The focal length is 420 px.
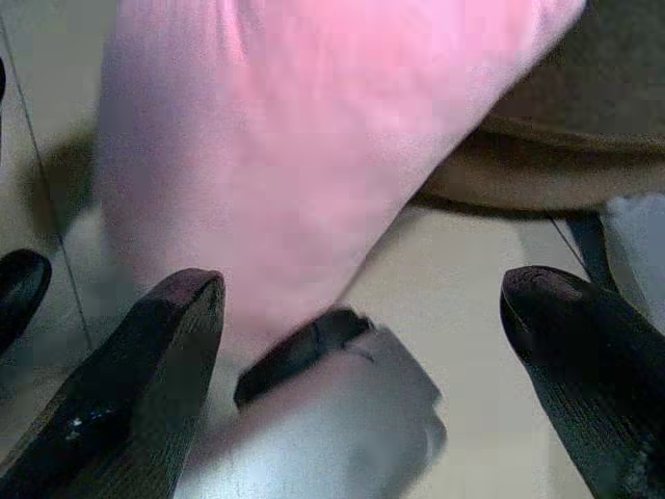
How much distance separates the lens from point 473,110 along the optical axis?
0.668ft

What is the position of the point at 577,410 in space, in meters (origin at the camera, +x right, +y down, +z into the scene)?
(0.044, 0.030, 0.076)

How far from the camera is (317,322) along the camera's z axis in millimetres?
201

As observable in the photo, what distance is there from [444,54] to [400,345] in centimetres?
13.7

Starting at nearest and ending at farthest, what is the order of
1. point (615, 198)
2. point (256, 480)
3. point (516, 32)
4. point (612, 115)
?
point (256, 480) → point (516, 32) → point (612, 115) → point (615, 198)

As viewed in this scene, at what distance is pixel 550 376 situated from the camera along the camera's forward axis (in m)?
0.084

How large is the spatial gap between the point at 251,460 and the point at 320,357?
0.056 metres

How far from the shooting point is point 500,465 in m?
0.462

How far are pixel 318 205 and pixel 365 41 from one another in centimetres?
9.6

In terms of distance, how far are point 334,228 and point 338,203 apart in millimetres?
21

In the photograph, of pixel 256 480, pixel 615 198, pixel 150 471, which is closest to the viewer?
pixel 150 471

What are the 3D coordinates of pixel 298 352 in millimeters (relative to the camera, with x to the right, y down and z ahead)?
(-15, 48, 187)

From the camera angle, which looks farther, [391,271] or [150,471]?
[391,271]

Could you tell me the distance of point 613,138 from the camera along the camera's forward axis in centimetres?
33.4

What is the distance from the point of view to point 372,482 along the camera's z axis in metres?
0.142

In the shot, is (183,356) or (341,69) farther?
(341,69)

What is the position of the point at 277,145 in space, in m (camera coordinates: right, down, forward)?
(-0.029, -0.054, 0.224)

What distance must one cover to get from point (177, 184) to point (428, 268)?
0.388m

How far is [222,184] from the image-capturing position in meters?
0.251

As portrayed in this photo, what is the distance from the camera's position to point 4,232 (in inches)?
22.24

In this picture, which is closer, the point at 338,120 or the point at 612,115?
the point at 338,120

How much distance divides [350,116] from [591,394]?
165 mm

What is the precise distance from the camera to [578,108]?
0.317m
